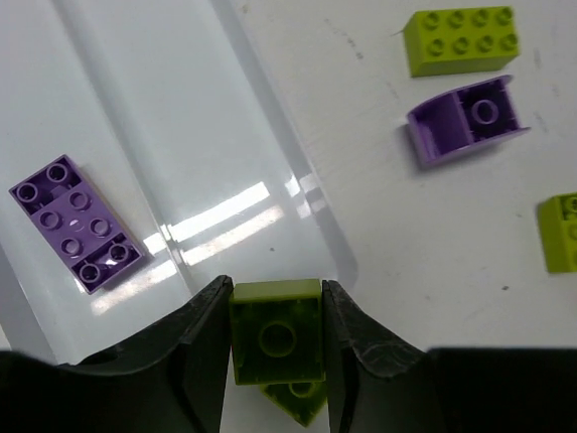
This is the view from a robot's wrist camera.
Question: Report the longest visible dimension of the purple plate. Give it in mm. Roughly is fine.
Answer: approx. 65mm

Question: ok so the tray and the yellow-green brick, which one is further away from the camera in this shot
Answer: the tray

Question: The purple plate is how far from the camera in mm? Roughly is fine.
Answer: approx. 191mm

